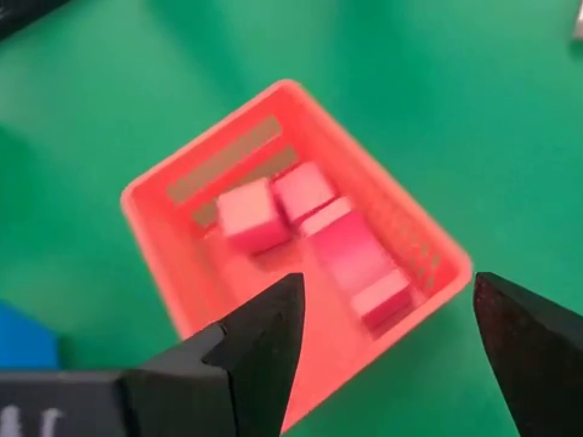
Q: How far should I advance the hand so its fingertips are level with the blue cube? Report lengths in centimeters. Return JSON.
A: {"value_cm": 6.5}
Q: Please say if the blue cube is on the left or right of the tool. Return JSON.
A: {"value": "left"}
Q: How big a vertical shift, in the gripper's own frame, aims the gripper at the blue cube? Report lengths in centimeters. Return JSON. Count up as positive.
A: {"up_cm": -7.1}
